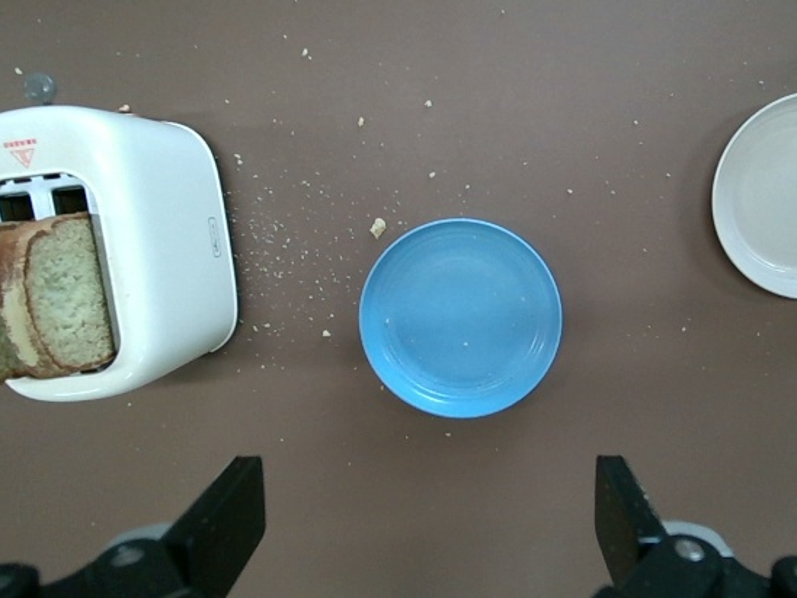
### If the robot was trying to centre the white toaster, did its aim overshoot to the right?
Yes

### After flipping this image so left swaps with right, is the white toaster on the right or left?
Right

